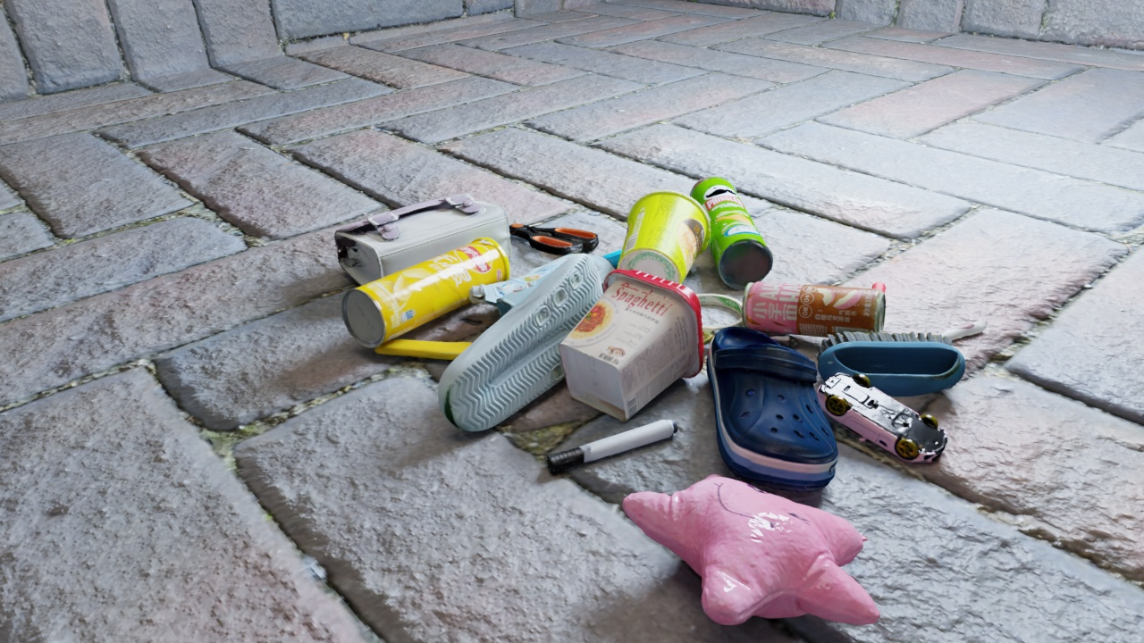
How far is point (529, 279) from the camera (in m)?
0.978
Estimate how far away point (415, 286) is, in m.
0.935
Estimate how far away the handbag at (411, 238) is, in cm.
109.8
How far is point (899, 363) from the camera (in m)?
0.793
